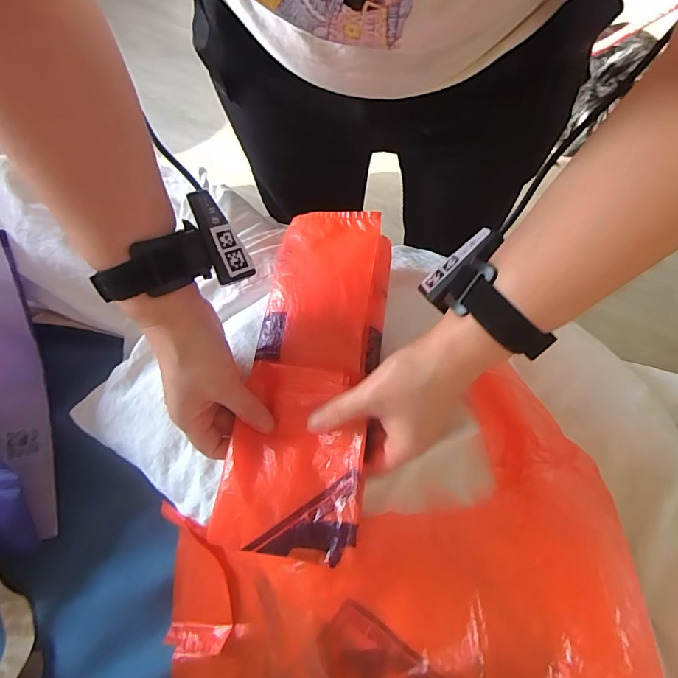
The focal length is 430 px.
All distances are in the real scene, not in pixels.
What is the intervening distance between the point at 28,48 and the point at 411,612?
0.426m

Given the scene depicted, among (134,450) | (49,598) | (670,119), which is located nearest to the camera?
(670,119)

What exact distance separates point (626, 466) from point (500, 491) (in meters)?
0.153

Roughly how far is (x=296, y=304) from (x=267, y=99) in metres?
0.252

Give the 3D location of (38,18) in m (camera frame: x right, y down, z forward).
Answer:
(-0.155, -0.166, 0.224)

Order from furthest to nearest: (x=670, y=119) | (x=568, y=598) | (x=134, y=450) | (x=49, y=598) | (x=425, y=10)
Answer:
(x=49, y=598) → (x=134, y=450) → (x=568, y=598) → (x=425, y=10) → (x=670, y=119)

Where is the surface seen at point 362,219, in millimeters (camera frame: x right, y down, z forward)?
(21, -106, 388)

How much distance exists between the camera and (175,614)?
16.41 inches

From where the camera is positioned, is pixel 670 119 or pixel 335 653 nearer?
pixel 670 119

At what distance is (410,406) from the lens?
0.921 feet

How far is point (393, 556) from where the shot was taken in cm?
33.0

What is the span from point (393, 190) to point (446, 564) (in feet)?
3.595

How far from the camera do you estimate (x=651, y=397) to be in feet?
1.389

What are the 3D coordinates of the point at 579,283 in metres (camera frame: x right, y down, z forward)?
(0.134, -0.031, 0.242)

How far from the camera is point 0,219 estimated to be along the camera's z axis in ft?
1.450

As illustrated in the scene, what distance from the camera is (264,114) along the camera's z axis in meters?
0.490

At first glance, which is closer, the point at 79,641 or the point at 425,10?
the point at 425,10

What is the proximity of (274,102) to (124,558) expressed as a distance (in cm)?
49.7

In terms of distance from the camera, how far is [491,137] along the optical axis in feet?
1.732

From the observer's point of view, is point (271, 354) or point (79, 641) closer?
point (271, 354)

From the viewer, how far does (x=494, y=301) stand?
0.263 m

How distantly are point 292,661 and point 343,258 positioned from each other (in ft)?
1.099

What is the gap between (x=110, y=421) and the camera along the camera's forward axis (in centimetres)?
39.2
